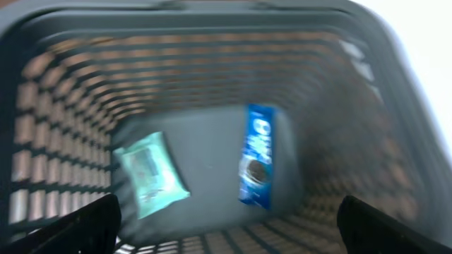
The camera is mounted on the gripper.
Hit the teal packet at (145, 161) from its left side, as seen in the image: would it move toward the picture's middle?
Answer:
Yes.
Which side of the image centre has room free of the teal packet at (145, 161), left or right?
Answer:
Right.
